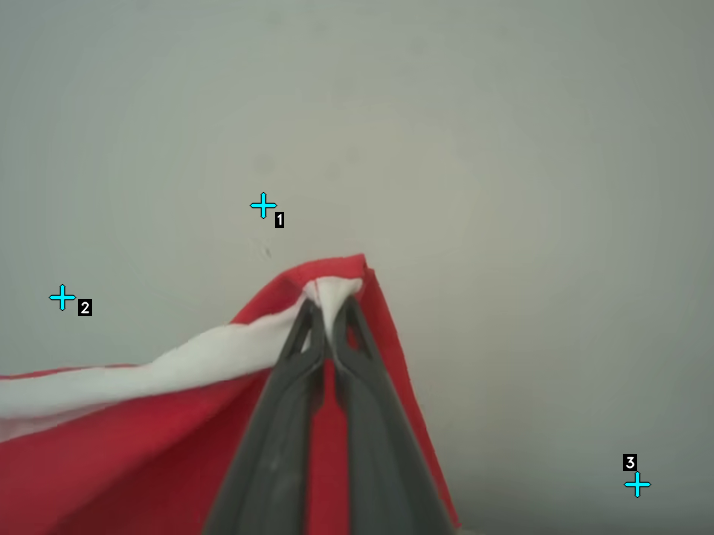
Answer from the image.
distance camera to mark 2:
18 inches
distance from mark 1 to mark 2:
14 inches
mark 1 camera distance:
13 inches
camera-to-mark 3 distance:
14 inches
